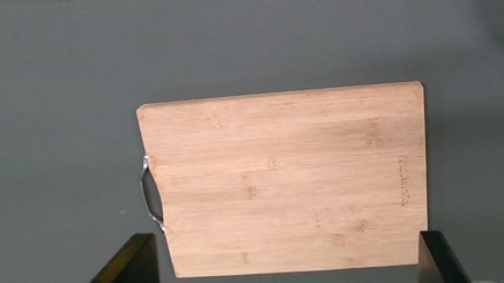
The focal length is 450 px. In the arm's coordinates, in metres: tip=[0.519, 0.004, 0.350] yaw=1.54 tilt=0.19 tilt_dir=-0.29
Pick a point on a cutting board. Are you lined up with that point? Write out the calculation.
Cutting board: pixel (305, 179)
Where the gripper would land: (323, 62)
Gap right in the picture ~ -0.025 m
Gap up in the picture ~ -0.143 m
Picture right, in the arm's axes = (cos(yaw), sin(yaw)) = (cos(1.54), sin(1.54)) = (0.031, 1.000)
Picture up, in the arm's axes = (-sin(yaw), cos(yaw)) = (-1.000, 0.031)
Move = gap right * picture right + gap up * picture up = -0.025 * (0.031, 1.000) + (-0.143) * (-1.000, 0.031) = (0.142, -0.029) m
Goal = tip + move = (0.519, 0.004) + (0.142, -0.029) = (0.661, -0.025) m
Length of the move = sqrt(0.142**2 + (-0.029)**2) = 0.145 m
Lined up (within 0.02 m)? 0.145 >= 0.02, so no
